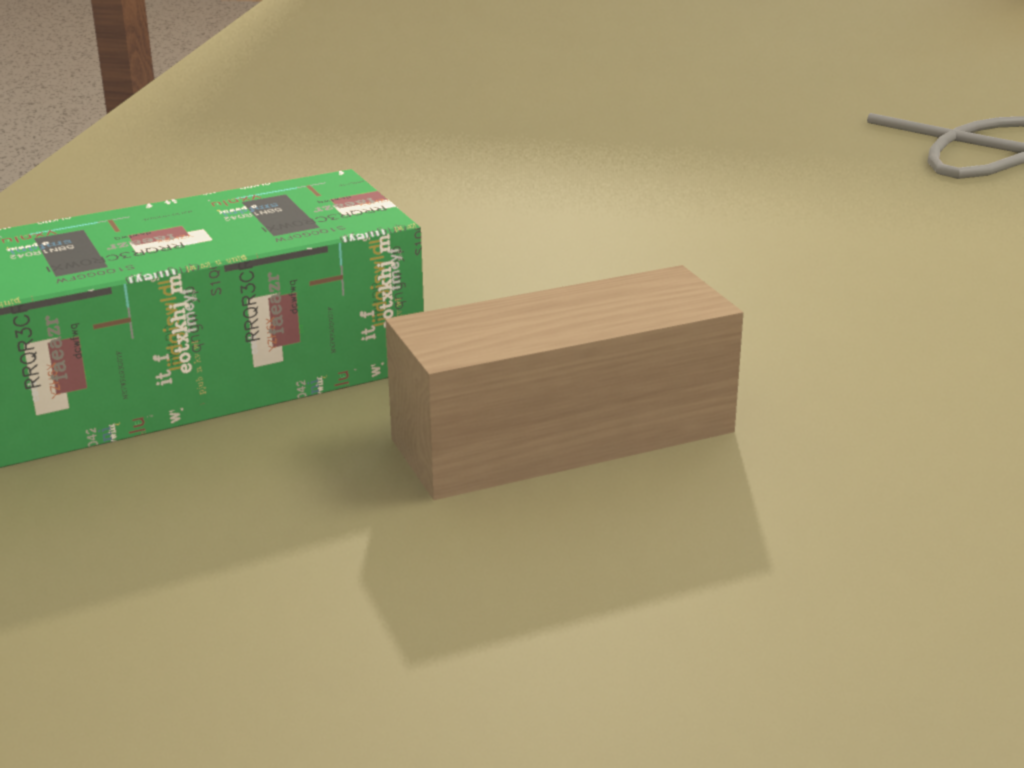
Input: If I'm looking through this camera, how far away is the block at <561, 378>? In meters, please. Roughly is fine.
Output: 0.34
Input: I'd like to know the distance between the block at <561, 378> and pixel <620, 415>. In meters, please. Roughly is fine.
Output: 0.02
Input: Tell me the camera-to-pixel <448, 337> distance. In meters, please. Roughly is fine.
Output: 0.34
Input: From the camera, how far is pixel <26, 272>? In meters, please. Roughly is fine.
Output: 0.35
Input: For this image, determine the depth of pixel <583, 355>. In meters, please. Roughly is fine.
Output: 0.34
